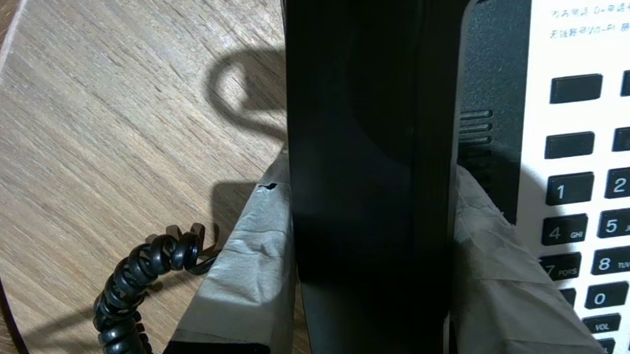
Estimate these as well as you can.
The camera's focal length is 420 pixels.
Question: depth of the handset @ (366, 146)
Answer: approximately 4.1 inches

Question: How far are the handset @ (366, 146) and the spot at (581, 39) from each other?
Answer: approximately 3.1 inches

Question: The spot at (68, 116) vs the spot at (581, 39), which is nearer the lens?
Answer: the spot at (581, 39)

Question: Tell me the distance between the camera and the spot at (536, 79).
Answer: approximately 5.0 inches

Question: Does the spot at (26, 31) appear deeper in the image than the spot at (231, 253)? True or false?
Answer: true

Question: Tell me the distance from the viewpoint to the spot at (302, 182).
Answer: approximately 4.4 inches

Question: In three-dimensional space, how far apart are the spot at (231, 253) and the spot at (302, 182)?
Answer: approximately 1.0 inches

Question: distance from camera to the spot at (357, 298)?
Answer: approximately 4.7 inches

